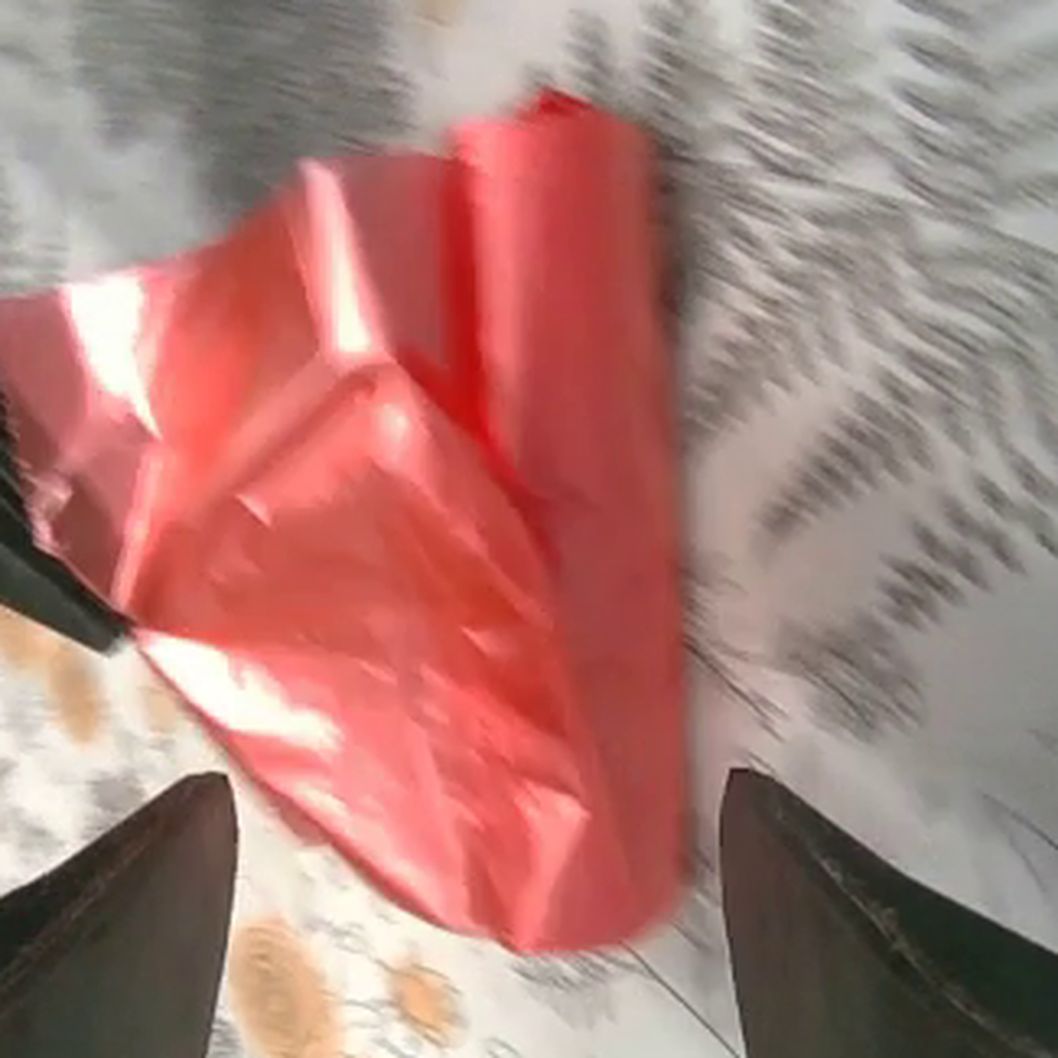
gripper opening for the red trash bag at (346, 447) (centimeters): 7.9
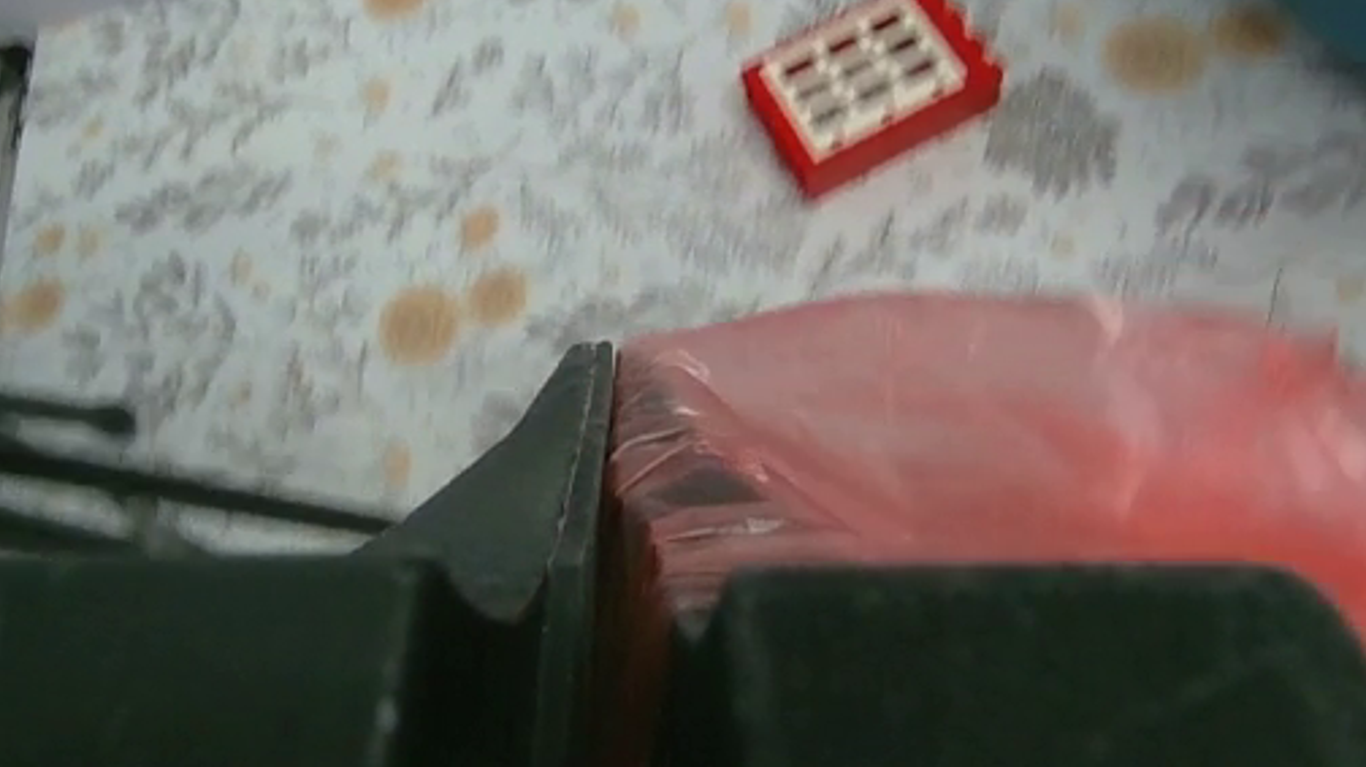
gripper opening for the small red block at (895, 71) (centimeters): 6.8
